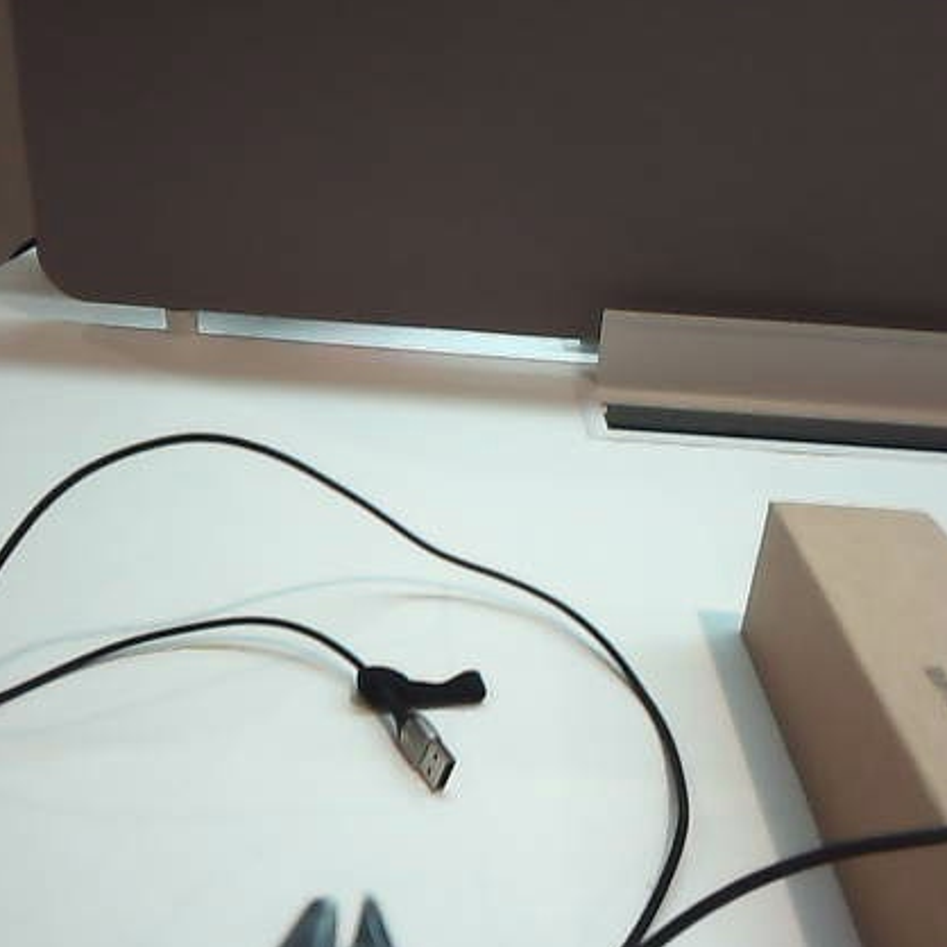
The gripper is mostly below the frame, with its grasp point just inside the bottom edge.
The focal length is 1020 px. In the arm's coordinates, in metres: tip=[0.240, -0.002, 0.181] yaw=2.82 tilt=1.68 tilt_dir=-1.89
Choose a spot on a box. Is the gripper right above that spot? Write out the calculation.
Box: at (920, 707)
Going straight down, the gripper lands: below the picture
Gap right in the picture ≈ 0.153 m
Gap up in the picture ≈ 0.191 m
Picture right, in the arm's axes = (cos(yaw), sin(yaw)) = (cos(2.82), sin(2.82)) = (-0.949, 0.316)
Picture up, in the arm's axes = (-sin(yaw), cos(yaw)) = (-0.316, -0.949)
Move = gap right * picture right + gap up * picture up = 0.153 * (-0.949, 0.316) + 0.191 * (-0.316, -0.949) = (-0.206, -0.133) m
Goal = tip + move = (0.240, -0.002) + (-0.206, -0.133) = (0.034, -0.135) m
Length of the move = sqrt((-0.206)^2 + (-0.133)^2) = 0.245 m
Lined up (within 0.02 m)? 0.245 >= 0.02, so no
